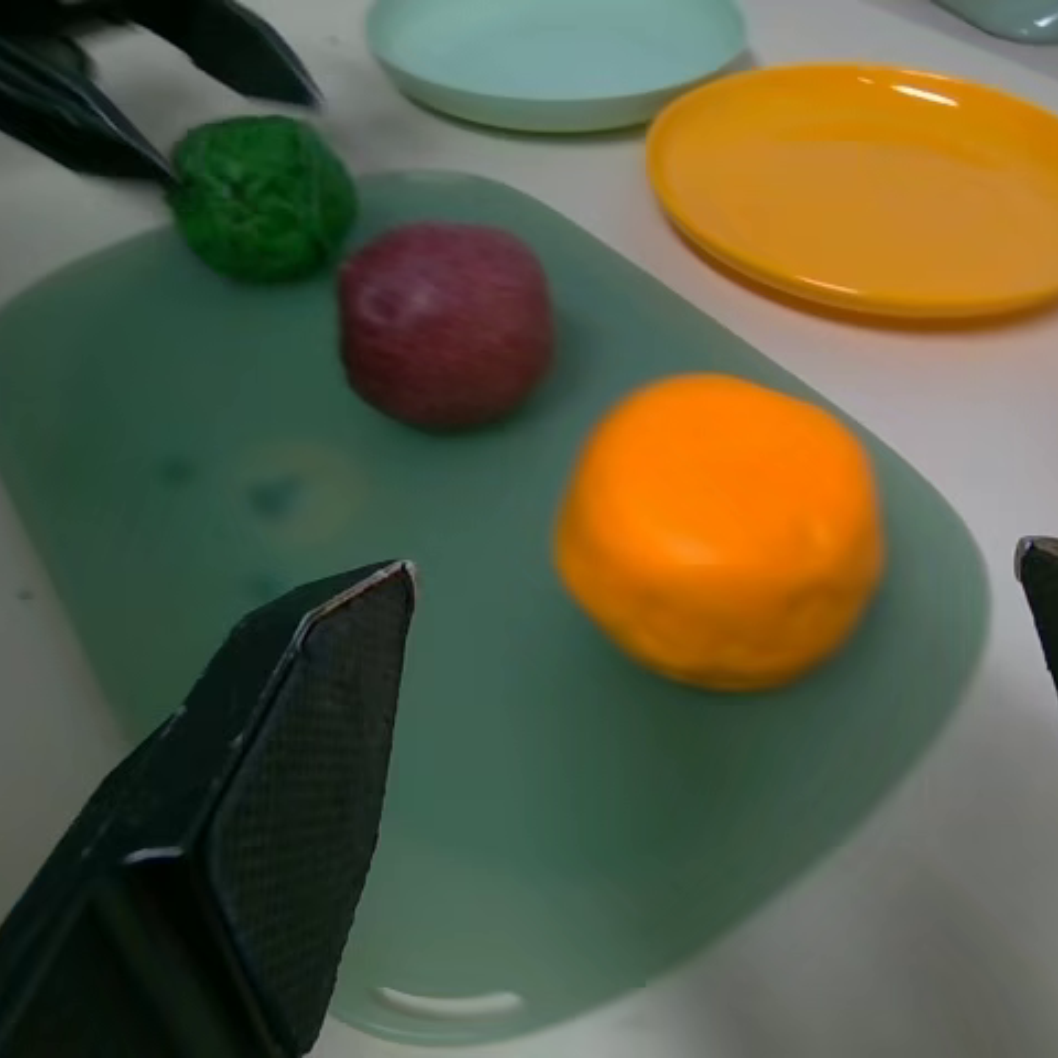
A curtain drawn sideways across the camera's view hides the orange toy food at [721, 538] sooner than the maroon toy food at [441, 303]. Was it drawn from the right or left?
Right.
If this image loads line by line from the top down, which of the orange toy food at [721, 538] or the maroon toy food at [441, 303] appears on screen first?
The maroon toy food.
Counting the maroon toy food at [441, 303] and the orange toy food at [721, 538], how many lie further left in the image than the orange toy food at [721, 538]: none or one?
One.
